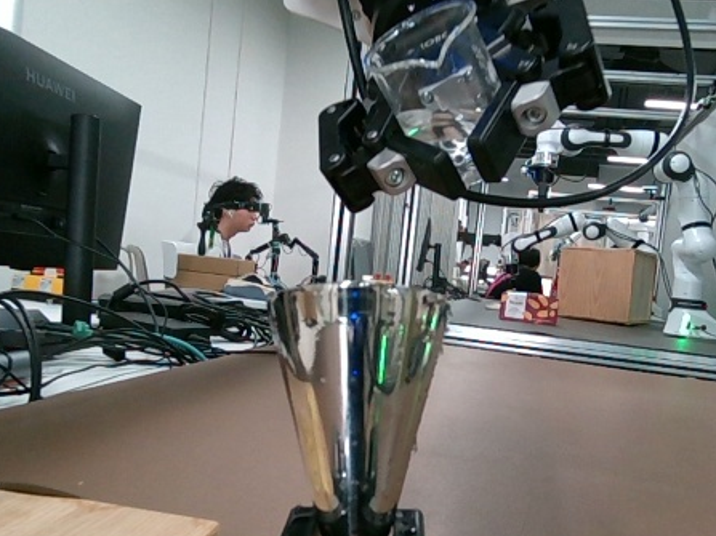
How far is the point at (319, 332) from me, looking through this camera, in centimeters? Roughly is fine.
About 12cm.

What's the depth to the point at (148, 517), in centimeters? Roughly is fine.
About 31cm.

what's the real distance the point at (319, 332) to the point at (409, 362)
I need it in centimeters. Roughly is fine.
About 2cm.

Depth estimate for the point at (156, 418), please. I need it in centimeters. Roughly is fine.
About 56cm.

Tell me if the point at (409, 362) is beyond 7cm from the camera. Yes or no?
Yes.

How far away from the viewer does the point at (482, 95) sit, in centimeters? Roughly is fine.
About 31cm.

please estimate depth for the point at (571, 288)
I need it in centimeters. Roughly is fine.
About 277cm.

